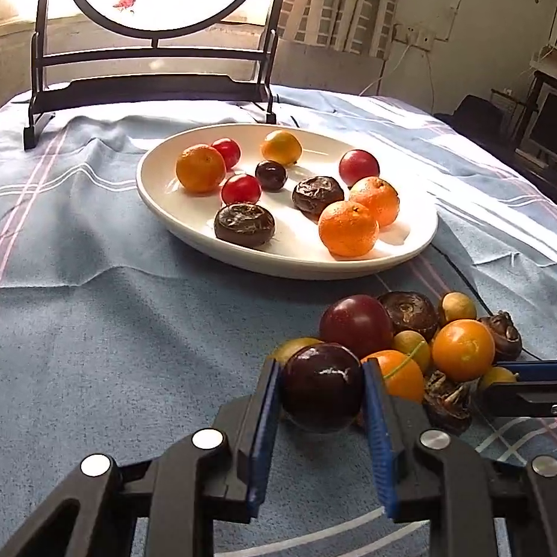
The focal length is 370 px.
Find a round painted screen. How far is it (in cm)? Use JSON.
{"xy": [156, 83], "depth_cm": 43.8}
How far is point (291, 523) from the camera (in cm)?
12.7
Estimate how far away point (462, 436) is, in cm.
17.4
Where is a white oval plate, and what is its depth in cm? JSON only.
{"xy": [288, 260], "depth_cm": 20.7}
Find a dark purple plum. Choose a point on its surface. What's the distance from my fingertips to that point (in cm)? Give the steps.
Where the fingertips would meet: at (319, 375), depth ≈ 13.1 cm
Dark purple plum: at (322, 390), depth ≈ 11.0 cm
Forward = object depth - fingertip depth = 11.0 - 13.1 = -2.1 cm
Right of the fingertips ≈ 0.1 cm
Down from the fingertips ≈ -0.1 cm
Total distance = √(forward² + right² + down²) = √((-2.1)² + 0.1² + (-0.1)²) = 2.1 cm
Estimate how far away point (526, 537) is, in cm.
5.3
